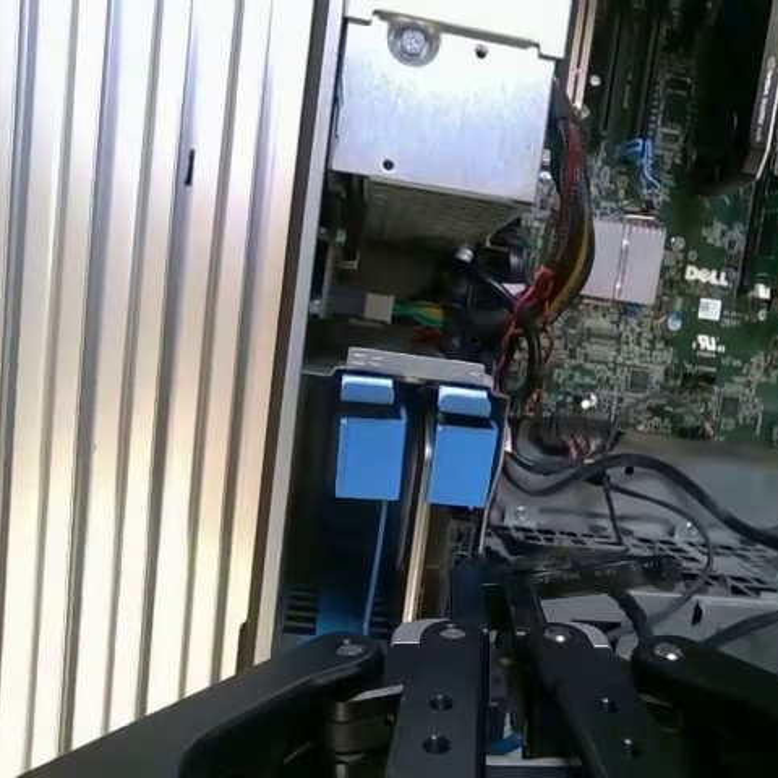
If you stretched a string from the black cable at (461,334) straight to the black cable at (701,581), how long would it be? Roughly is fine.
0.16 m
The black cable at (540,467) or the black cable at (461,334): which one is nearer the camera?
the black cable at (461,334)
